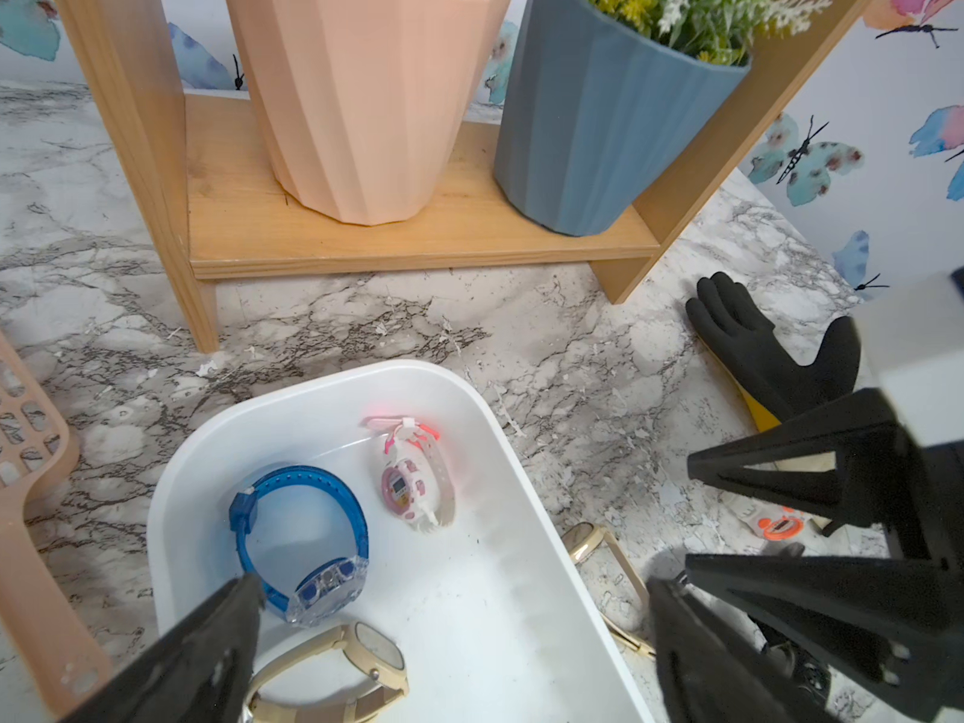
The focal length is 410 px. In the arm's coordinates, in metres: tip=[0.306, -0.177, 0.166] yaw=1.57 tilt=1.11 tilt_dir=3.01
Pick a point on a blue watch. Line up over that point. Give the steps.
Blue watch: at (330, 588)
Going straight down, the gripper lands at: (381, 640)
Gap right in the image ≈ -0.028 m
Gap up in the image ≈ 0.018 m
Image right, in the arm's axes = (cos(yaw), sin(yaw)) = (cos(1.57), sin(1.57)) = (0.001, 1.000)
Image up, in the arm's axes = (-sin(yaw), cos(yaw)) = (-1.000, 0.001)
Move = gap right × image right + gap up × image up = -0.028 × (0.001, 1.000) + 0.018 × (-1.000, 0.001) = (-0.018, -0.028) m
Goal = tip + move = (0.306, -0.177) + (-0.018, -0.028) = (0.288, -0.205) m
Distance to move = √((-0.018)² + (-0.028)²) = 0.033 m
Lined up before the move (within 0.02 m)? 0.033 ≥ 0.02, so no
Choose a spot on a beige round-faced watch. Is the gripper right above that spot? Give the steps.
Beige round-faced watch: at (374, 654)
Going straight down, the gripper lands at: (381, 640)
Gap right in the image ≈ -0.004 m
Gap up in the image ≈ -0.005 m
Image right, in the arm's axes = (cos(yaw), sin(yaw)) = (cos(1.57), sin(1.57)) = (0.001, 1.000)
Image up, in the arm's axes = (-sin(yaw), cos(yaw)) = (-1.000, 0.001)
Move = gap right × image right + gap up × image up = -0.004 × (0.001, 1.000) + (-0.005) × (-1.000, 0.001) = (0.005, -0.004) m
Goal = tip + move = (0.306, -0.177) + (0.005, -0.004) = (0.311, -0.181) m
Distance to move = √(0.005² + (-0.004)²) = 0.006 m
Lined up (within 0.02 m)? 0.006 < 0.02, so yes
